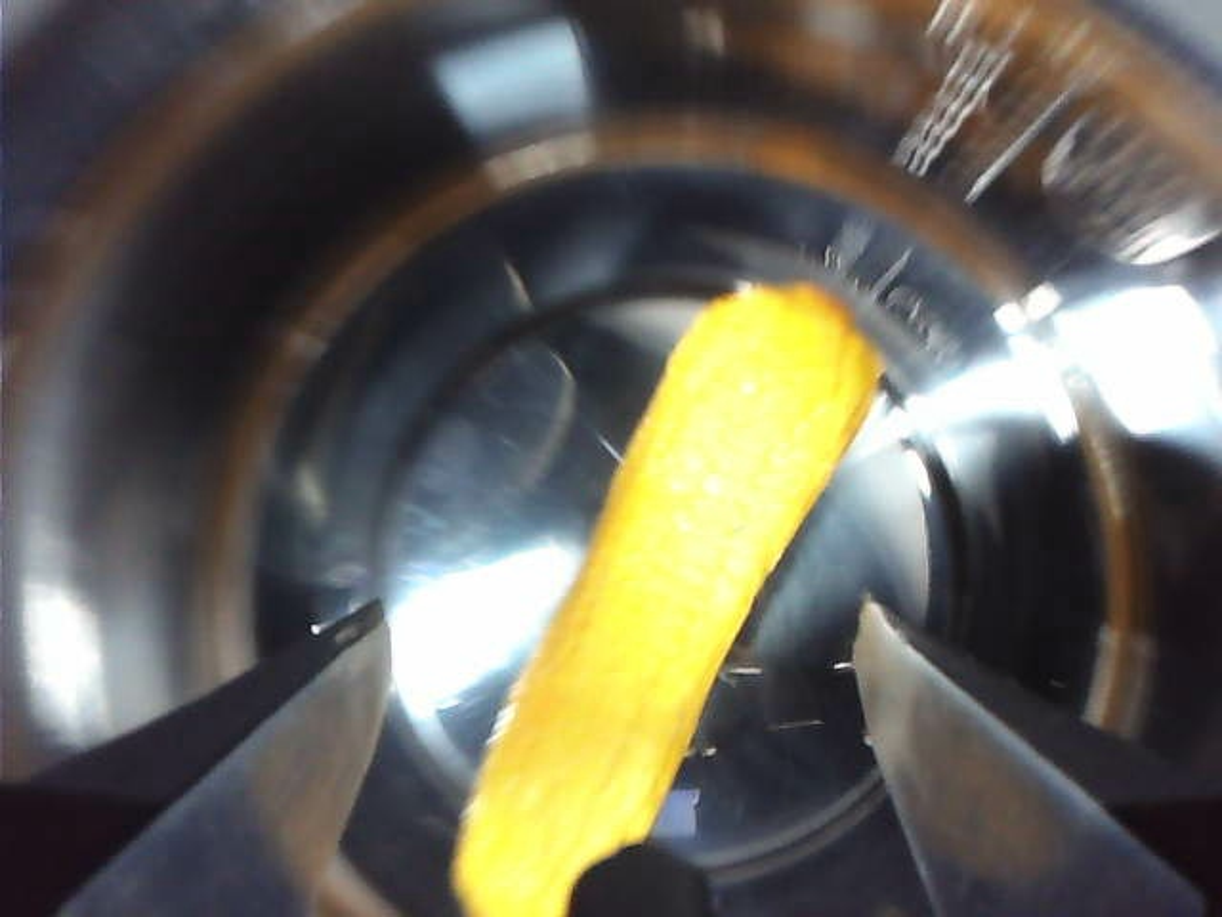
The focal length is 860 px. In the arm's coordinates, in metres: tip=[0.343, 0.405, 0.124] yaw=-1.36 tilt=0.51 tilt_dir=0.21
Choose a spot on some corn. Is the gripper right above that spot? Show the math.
Corn: pixel (669, 595)
Spot straight below the gripper: (624, 618)
Error right in the picture: about 0.007 m
Error up in the picture: about 0.005 m
Picture right, in the arm's axes = (cos(yaw), sin(yaw)) = (cos(-1.36), sin(-1.36)) = (0.209, -0.978)
Picture up, in the arm's axes = (-sin(yaw), cos(yaw)) = (0.978, 0.209)
Move = error right * picture right + error up * picture up = 0.007 * (0.209, -0.978) + 0.005 * (0.978, 0.209) = (0.006, -0.006) m
Target = tip + move = (0.343, 0.405) + (0.006, -0.006) = (0.349, 0.399) m
Distance to move = sqrt(0.006^2 + (-0.006)^2) = 0.008 m
Lined up (within 0.02 m)? 0.008 < 0.02, so yes
